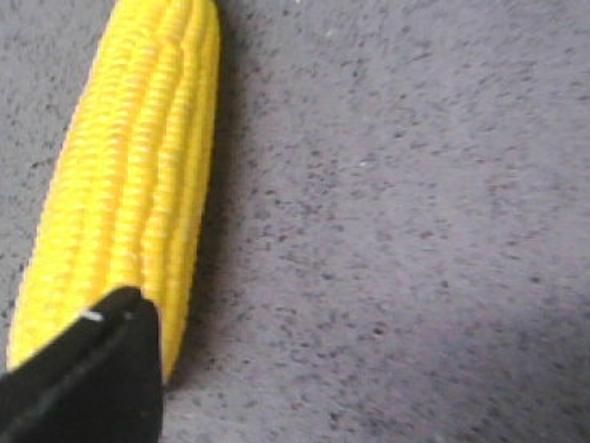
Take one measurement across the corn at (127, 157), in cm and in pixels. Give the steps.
True size ≈ 4.7 cm
Opposite edges: (65, 147), (208, 170)
Apparent size = √((208 − 65)² + (170 − 147)²) = 145 px
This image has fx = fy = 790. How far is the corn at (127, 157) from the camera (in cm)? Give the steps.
Distance = focal length × true size / apparent size = 790 × 4.7 / 145 = 25.6 cm
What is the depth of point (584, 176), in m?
0.288
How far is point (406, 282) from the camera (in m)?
0.272
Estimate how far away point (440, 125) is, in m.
0.303
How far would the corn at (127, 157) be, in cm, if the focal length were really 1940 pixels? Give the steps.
Distance = focal length × true size / apparent size = 1940 × 4.7 / 145 = 62.9 cm
